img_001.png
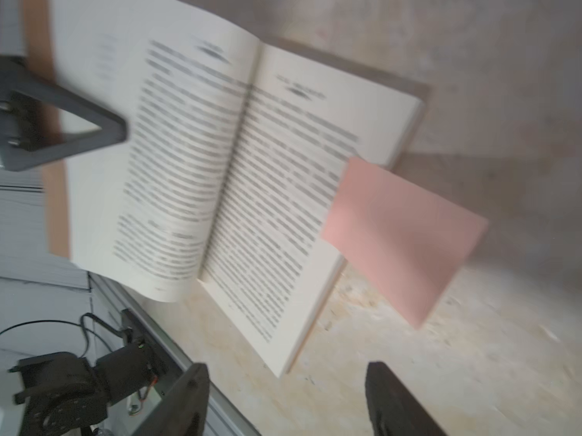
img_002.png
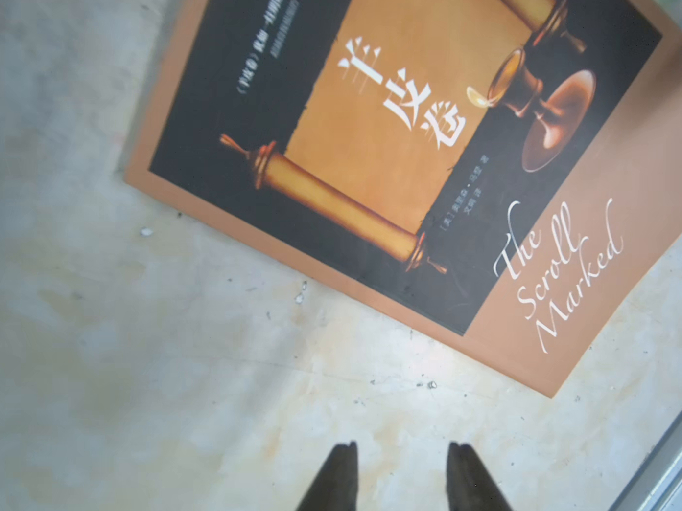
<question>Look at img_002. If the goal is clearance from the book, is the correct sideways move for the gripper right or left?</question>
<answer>left</answer>
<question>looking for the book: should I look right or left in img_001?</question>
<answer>left</answer>
